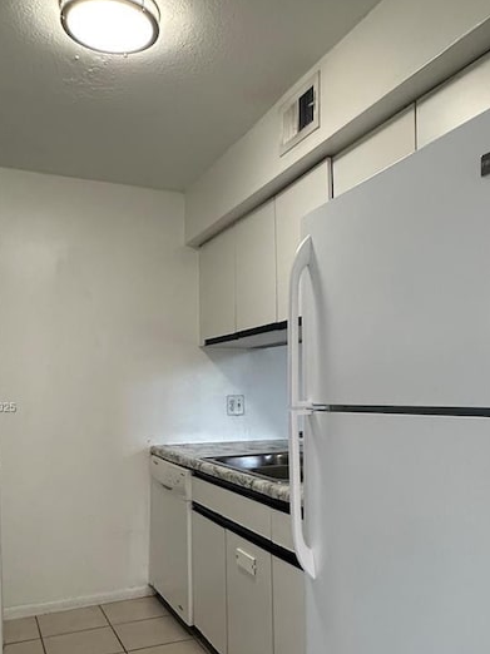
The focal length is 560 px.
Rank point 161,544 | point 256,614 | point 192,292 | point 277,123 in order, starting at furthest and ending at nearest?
point 192,292 → point 161,544 → point 277,123 → point 256,614

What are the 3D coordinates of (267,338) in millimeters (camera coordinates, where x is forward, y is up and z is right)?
(2985, -74, 119)

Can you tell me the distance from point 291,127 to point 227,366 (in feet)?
5.05

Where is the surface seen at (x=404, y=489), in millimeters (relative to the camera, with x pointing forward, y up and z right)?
(1002, -300, 294)

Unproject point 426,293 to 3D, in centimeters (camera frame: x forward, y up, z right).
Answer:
(100, 5, 32)

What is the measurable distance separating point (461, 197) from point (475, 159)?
0.06 metres

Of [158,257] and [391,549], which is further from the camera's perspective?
[158,257]

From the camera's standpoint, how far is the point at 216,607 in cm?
222

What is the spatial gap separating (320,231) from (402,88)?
0.68 m

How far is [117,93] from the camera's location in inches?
92.6

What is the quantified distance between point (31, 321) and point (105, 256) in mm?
547

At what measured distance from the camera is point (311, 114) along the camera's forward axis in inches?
84.8

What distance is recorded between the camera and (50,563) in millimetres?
2871

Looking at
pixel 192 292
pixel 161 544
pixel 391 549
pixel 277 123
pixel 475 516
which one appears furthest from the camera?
pixel 192 292

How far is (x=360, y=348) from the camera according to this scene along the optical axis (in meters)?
1.16

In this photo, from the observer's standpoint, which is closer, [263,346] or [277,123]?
[277,123]

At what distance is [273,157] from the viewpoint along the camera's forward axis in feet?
7.92

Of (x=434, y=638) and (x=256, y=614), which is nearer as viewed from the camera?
(x=434, y=638)

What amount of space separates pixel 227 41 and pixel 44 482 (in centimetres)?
222

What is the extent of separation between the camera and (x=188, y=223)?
338 centimetres

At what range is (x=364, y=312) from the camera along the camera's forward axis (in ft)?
3.80

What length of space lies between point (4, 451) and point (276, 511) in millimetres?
1739

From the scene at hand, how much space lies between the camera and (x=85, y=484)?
300 centimetres
